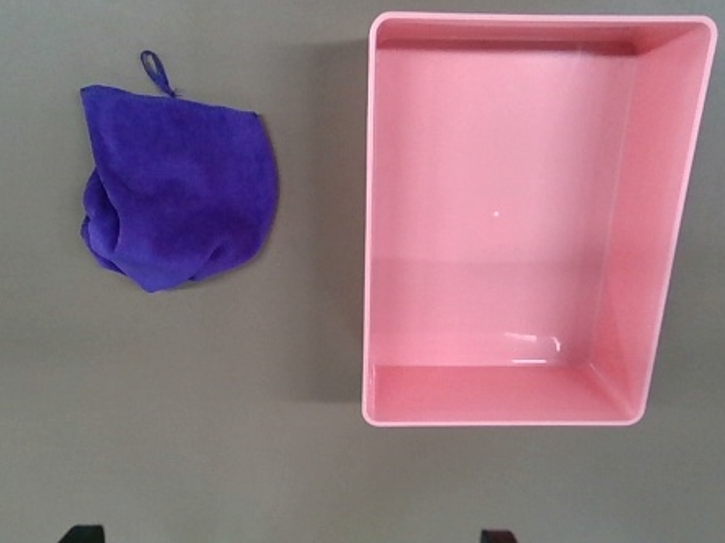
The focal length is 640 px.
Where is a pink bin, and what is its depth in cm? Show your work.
Position in the image: (531, 141)
Edges: (368, 217), (678, 223)
Size in the image = √((678 - 368)² + (223 - 217)²) = 310 px
True size ≈ 25.4 cm
Distance from the camera = focal length × true size / size in the image = 640 × 25.4 / 310 = 52.4 cm
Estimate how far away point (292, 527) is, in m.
0.694
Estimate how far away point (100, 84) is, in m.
0.537
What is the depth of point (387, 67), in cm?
53.3
